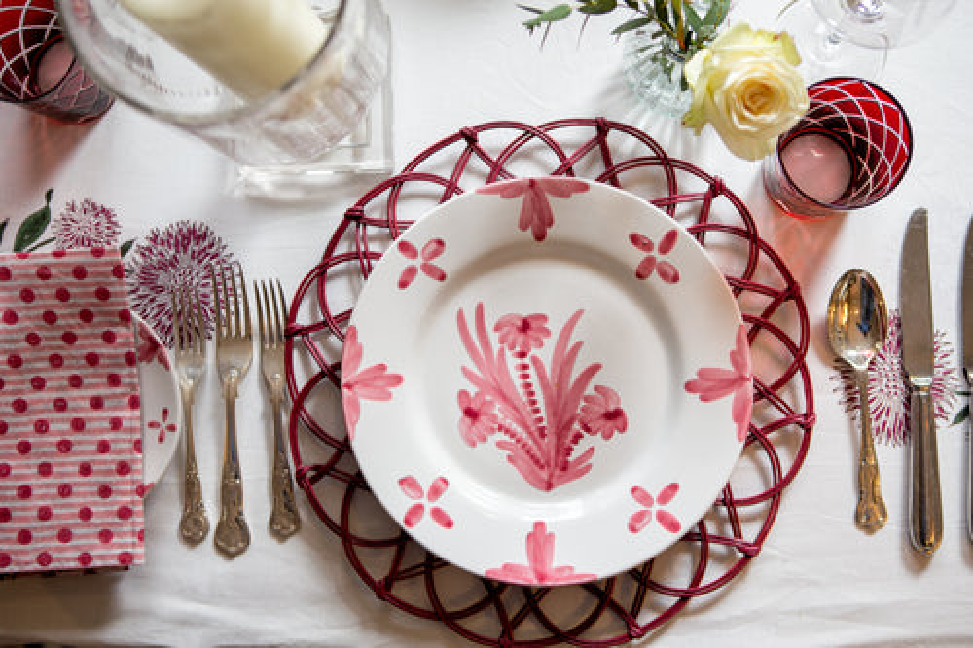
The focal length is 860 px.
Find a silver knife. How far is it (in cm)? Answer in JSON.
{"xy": [921, 388], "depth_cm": 56.8}
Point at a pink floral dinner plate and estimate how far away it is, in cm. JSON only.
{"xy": [545, 380], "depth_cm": 55.5}
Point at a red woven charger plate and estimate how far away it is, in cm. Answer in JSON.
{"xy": [569, 602], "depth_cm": 55.9}
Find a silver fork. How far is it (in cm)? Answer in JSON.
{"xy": [230, 382], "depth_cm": 56.4}
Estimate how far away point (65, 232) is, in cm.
58.3
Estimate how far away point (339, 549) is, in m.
0.565
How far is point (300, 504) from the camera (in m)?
0.567
